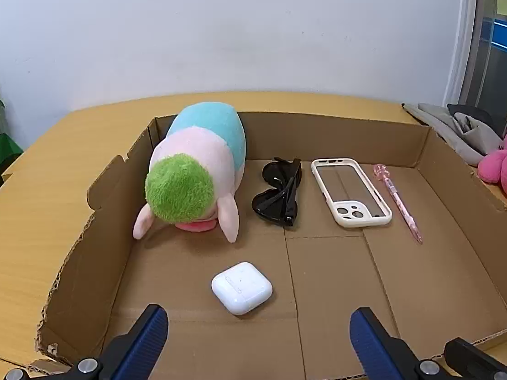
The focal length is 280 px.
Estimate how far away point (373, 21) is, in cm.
61.3
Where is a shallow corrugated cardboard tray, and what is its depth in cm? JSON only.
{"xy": [457, 207], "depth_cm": 33.3}
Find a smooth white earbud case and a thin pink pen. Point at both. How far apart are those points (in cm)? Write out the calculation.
Smooth white earbud case: pixel (242, 287), depth ≈ 22.7 cm
Thin pink pen: pixel (398, 203), depth ≈ 34.8 cm
Gap in the image plane ≈ 22.1 cm
Depth gap = 34.8 - 22.7 = 12.1 cm
Distance = √(gap in the image plane² + depth gap²) = √(22.1² + 12.1²) = 25.2 cm
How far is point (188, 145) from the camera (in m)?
0.25
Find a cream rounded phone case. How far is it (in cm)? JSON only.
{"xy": [351, 192], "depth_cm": 37.1}
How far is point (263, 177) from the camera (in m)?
0.38
